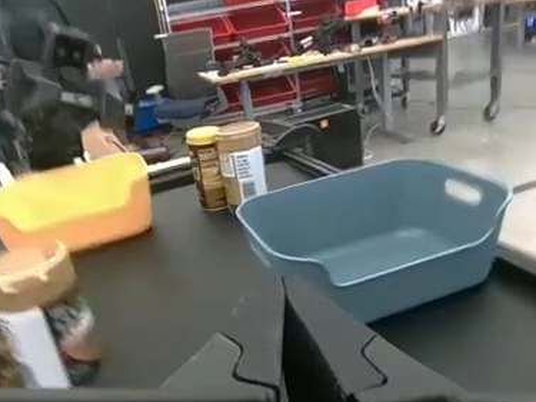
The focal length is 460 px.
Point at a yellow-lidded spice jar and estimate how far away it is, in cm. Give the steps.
Location: (202, 136)
Endpoints: (201, 128), (210, 209)
Span in the image = √((210 − 201)² + (209 − 128)²) = 81 px
True span ≈ 11.0 cm
Distance = focal length × true span / span in the image = 460 × 11.0 / 81 = 62.5 cm
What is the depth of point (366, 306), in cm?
34.6
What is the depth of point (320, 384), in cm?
7.3
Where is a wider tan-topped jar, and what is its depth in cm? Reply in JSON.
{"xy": [30, 286], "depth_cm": 29.0}
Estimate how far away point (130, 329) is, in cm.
41.2
